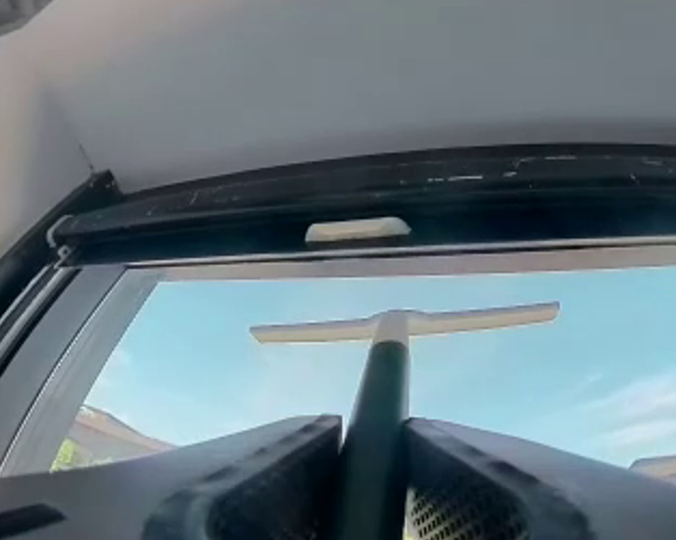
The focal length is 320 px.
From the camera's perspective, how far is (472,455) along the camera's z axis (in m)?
0.074

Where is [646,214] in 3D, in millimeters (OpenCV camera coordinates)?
(228, -41, 178)

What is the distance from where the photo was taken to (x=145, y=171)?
0.448 meters

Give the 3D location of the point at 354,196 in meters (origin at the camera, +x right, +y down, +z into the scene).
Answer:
(0.012, -0.055, 0.242)

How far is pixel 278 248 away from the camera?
0.263 metres

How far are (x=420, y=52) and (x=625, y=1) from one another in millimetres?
210

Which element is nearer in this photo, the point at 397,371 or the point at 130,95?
the point at 397,371

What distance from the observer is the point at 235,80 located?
1.083 ft

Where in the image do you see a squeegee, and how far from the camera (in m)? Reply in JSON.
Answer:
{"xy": [388, 358], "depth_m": 0.139}

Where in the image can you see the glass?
(659, 358)

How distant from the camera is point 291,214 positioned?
0.258 m

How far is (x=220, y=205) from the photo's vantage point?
28.1 centimetres

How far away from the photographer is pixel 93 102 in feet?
1.230

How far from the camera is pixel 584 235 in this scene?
19.5 centimetres

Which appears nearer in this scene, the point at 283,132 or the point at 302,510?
the point at 302,510

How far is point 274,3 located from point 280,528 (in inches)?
15.01

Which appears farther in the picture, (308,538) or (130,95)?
(130,95)

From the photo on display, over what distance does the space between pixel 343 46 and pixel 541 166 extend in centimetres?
22.2

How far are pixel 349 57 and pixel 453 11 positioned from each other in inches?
4.30
